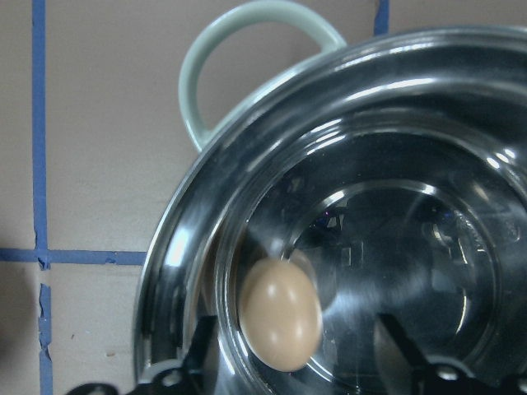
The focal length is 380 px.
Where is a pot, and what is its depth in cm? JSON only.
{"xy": [374, 162], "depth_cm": 21.3}
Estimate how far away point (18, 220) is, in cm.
28.4
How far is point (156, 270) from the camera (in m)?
0.147
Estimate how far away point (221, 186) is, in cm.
15.1
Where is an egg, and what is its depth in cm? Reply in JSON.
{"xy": [278, 306], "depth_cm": 19.4}
